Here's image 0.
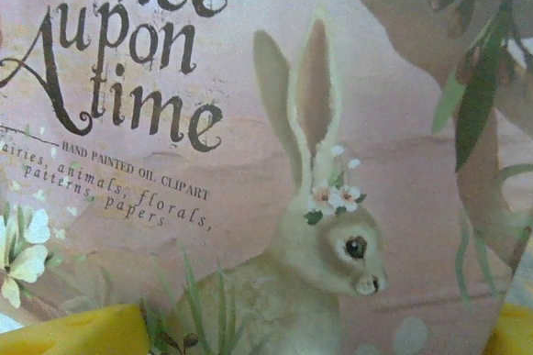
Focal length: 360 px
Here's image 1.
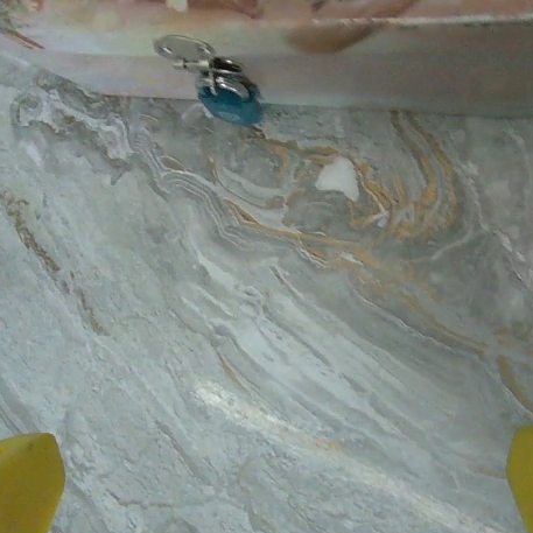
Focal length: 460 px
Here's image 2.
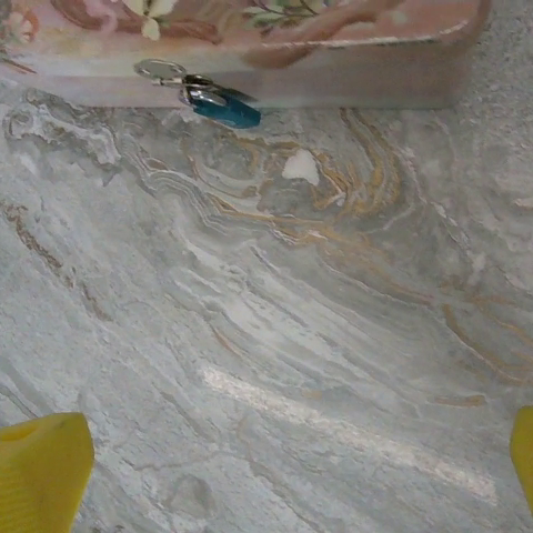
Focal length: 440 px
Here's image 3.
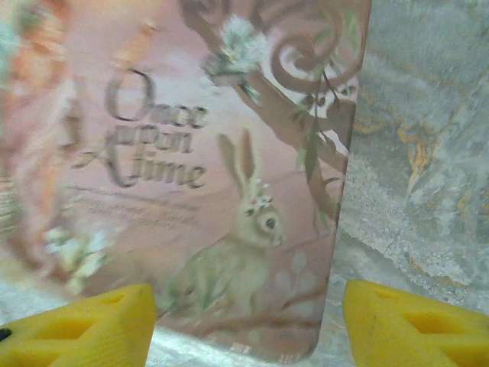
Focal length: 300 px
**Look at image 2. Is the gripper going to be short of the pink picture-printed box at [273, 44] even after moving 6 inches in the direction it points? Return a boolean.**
false

